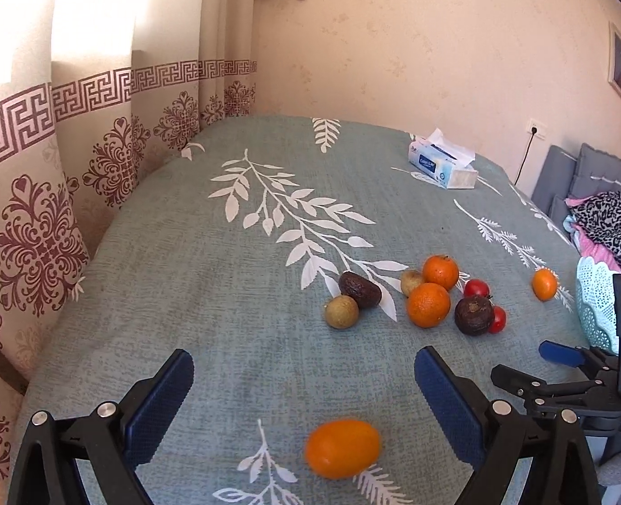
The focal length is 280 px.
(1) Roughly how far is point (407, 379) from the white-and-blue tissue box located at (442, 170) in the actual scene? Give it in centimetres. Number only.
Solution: 40.6
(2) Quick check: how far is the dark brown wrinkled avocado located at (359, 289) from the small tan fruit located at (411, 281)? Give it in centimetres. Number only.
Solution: 6.1
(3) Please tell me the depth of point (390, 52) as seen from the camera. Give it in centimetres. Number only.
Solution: 95.7
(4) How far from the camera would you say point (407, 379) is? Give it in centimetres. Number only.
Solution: 18.2
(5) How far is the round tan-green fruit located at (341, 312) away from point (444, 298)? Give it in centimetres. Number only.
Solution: 9.0
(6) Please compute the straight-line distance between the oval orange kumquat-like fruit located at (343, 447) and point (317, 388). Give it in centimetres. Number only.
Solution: 5.5
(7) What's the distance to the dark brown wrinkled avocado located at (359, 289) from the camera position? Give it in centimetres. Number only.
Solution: 21.5
